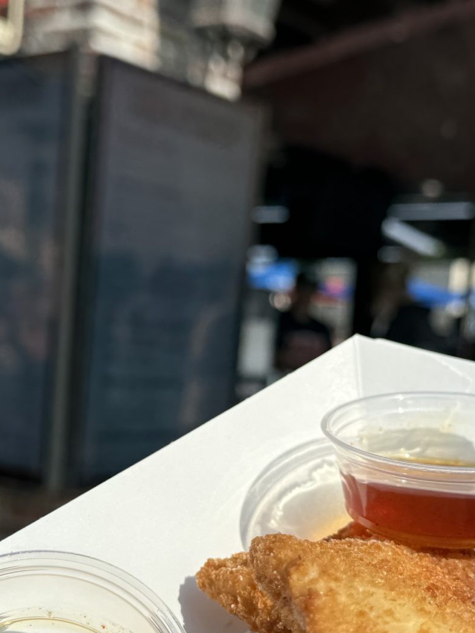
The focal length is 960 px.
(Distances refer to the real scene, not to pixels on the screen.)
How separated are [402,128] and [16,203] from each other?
3141 mm

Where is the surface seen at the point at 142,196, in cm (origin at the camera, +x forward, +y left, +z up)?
(493, 47, 59)

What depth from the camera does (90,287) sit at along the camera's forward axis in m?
4.75

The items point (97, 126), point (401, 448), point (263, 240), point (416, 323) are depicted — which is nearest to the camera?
point (401, 448)

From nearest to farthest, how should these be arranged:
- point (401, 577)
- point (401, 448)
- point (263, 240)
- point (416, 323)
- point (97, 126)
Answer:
point (401, 577) → point (401, 448) → point (97, 126) → point (416, 323) → point (263, 240)

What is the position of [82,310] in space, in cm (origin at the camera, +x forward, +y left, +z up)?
(475, 76, 2)

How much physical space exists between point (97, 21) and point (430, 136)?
3.17 meters

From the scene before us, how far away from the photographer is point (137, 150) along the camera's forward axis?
15.9 feet

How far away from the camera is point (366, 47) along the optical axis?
17.4 feet

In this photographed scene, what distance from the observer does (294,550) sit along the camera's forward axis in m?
1.26

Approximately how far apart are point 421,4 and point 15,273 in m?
2.75

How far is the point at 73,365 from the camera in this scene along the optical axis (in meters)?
4.78

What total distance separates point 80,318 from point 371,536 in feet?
10.9

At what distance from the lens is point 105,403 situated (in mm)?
4848

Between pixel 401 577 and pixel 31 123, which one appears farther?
pixel 31 123

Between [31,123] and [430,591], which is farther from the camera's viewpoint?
[31,123]

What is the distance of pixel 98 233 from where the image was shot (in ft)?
15.6

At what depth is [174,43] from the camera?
5126mm

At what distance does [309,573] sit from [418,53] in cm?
462

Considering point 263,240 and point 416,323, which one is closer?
point 416,323

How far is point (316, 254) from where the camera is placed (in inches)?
370

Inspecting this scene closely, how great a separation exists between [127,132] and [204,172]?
60 centimetres

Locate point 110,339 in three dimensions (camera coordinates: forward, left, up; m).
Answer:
(4.84, 0.64, -0.12)
